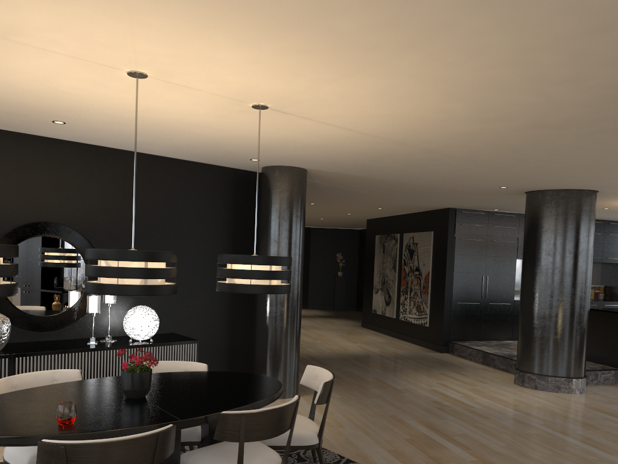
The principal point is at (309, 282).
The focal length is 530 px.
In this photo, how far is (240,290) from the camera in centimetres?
359

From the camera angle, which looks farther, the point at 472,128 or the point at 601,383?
the point at 601,383

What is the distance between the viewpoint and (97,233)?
5469 mm

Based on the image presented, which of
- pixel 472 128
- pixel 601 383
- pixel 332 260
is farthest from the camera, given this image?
pixel 332 260

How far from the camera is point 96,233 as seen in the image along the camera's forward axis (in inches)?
215

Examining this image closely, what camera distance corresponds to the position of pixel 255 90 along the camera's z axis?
3.43 metres

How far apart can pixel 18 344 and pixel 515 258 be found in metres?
8.76

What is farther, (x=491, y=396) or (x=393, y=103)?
(x=491, y=396)

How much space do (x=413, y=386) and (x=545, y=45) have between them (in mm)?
5341

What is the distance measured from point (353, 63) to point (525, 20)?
36.0 inches

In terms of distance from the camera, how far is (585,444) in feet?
16.7

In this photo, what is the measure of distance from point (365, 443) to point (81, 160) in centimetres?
391

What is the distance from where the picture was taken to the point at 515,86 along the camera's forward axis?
315 centimetres

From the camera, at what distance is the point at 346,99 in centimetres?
354

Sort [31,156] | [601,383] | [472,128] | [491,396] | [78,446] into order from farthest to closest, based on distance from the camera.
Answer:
[601,383]
[491,396]
[31,156]
[472,128]
[78,446]

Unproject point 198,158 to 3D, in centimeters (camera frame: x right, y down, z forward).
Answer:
(-123, -139, 594)

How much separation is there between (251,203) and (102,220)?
1.88 meters

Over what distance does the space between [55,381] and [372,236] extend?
1013 cm

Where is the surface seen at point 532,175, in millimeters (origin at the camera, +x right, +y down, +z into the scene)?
(2585, -1242, 6158)

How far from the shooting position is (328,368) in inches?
324

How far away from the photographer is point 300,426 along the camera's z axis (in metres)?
3.94

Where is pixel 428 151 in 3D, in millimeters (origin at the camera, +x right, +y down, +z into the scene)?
(1140, -1252, 5069)

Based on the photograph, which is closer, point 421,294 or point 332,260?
point 421,294
